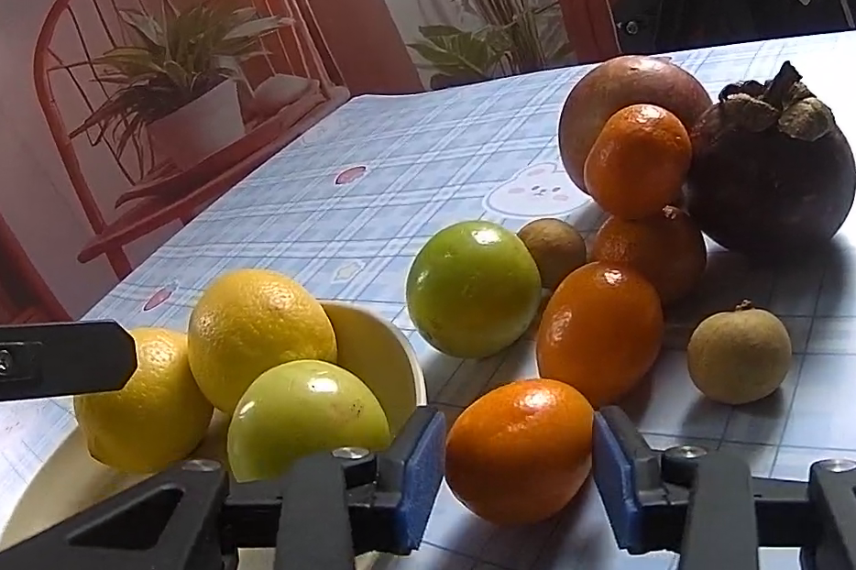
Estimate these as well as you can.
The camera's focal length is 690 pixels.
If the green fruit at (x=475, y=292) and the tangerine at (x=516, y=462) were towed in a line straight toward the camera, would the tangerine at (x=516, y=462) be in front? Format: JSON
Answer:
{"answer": "yes"}
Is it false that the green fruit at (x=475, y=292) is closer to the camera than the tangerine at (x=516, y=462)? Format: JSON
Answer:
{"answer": "yes"}
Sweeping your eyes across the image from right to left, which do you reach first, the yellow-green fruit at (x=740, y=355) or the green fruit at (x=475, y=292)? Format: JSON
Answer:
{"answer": "the yellow-green fruit"}
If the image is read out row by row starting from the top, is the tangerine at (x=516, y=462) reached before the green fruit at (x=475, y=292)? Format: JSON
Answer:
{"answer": "no"}
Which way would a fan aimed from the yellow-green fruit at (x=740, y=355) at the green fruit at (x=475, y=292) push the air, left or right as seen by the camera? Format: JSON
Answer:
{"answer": "left"}
